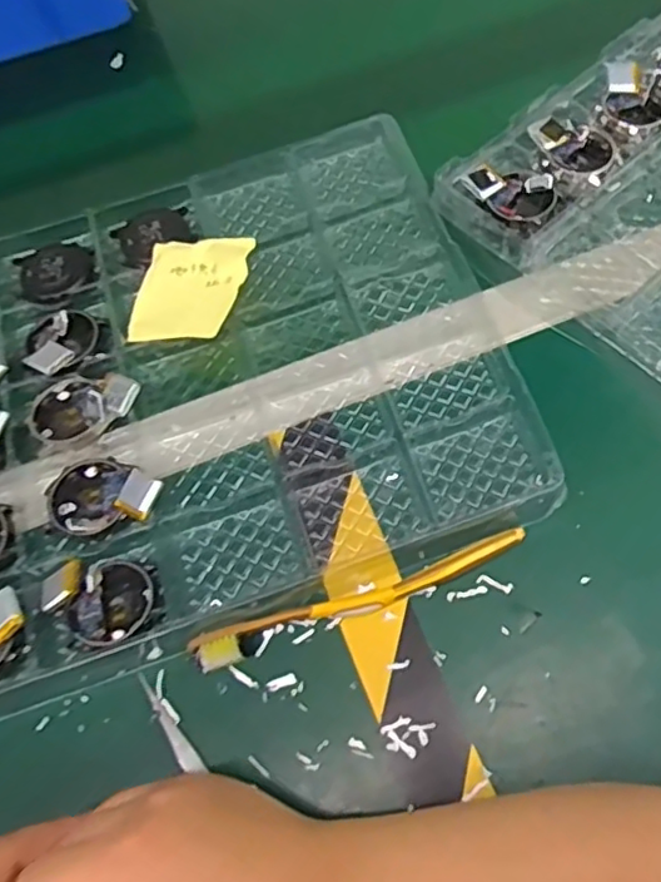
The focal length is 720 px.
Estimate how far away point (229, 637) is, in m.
0.365
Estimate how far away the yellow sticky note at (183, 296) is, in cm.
44.4
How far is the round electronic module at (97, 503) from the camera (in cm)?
38.9
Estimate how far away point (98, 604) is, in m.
0.360
